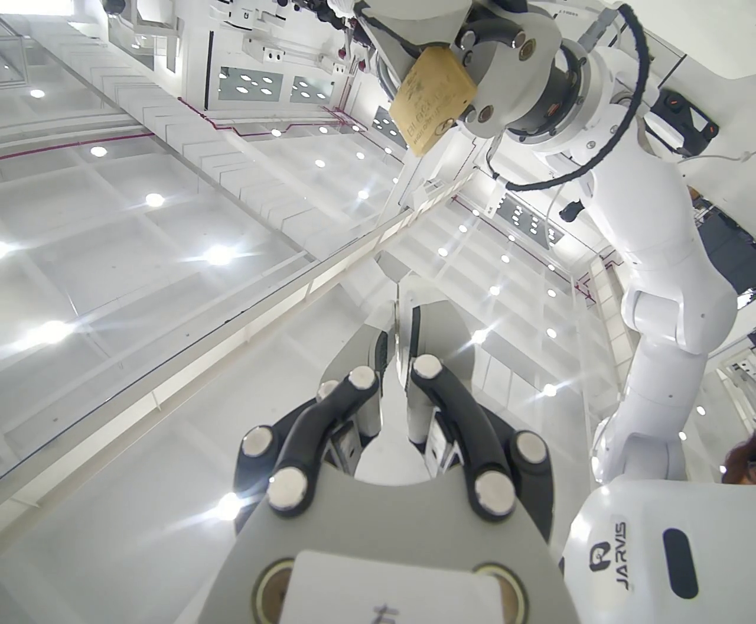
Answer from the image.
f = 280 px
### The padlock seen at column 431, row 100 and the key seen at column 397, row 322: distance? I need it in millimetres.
Around 107 mm

